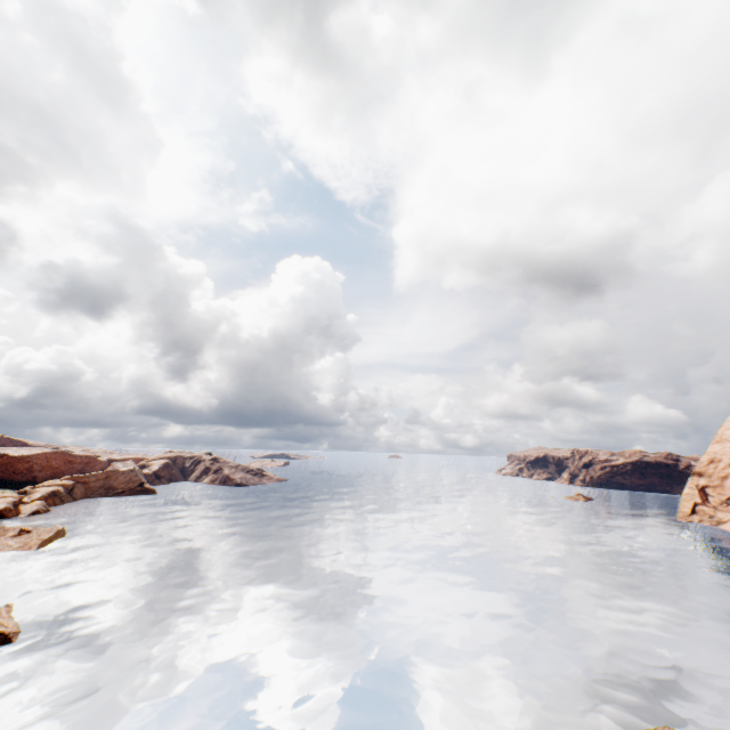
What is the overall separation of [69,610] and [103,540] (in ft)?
90.7

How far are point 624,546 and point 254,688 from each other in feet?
213

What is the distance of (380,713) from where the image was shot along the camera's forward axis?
75.8 feet

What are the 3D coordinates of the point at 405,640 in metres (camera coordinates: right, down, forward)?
(3.50, 23.80, 31.53)

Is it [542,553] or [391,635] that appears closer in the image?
[391,635]

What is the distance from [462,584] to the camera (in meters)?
44.2

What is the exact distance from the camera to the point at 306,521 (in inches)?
2970

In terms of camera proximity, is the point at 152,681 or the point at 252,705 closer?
the point at 252,705

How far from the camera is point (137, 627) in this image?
32469 millimetres

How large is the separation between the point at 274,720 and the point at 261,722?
2.43 feet

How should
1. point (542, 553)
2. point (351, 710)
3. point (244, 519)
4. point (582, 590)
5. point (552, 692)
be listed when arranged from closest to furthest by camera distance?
point (351, 710) → point (552, 692) → point (582, 590) → point (542, 553) → point (244, 519)

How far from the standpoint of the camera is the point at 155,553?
5291cm

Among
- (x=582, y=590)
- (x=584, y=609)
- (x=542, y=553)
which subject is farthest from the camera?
(x=542, y=553)

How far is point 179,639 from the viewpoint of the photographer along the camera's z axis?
101 feet

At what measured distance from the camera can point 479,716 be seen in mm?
23016

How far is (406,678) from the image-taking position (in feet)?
87.1

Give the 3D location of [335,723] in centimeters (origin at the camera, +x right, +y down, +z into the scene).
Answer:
(-177, 2178, 2216)

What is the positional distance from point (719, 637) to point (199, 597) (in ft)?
166

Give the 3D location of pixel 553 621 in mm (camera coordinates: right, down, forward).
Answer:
(18473, 25059, 35719)

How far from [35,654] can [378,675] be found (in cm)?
2649

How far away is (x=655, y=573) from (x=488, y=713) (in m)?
42.0

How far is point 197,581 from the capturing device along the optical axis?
4334 cm

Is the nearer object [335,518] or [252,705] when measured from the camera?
[252,705]
